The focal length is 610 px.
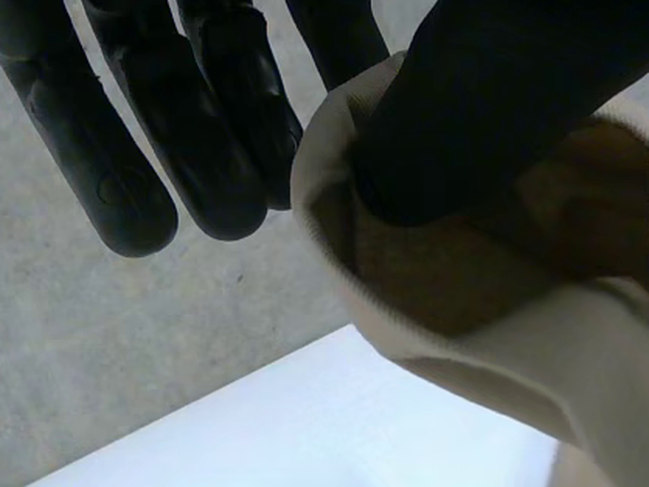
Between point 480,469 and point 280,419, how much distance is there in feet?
0.697

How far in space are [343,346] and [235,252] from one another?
151 millimetres

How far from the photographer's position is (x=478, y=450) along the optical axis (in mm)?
387

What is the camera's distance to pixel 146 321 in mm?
637

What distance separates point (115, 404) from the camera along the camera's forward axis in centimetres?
64.4

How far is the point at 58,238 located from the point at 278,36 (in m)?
0.304

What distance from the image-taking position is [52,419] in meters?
0.632

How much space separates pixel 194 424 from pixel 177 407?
6.2 cm

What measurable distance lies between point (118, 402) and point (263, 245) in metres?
0.229

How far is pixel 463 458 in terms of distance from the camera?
38.5 cm

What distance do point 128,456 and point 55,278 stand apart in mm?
195

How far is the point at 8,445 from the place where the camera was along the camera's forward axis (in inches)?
24.67

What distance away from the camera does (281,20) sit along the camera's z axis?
61.9cm

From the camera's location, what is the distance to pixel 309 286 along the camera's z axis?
0.669m

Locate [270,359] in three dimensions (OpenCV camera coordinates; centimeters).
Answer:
(-5.9, 12.8, 67.1)

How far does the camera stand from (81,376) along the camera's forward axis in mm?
632

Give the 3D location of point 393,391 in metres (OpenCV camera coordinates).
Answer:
(0.056, 0.121, 0.500)

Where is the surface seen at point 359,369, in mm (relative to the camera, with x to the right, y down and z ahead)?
(32, 116, 563)
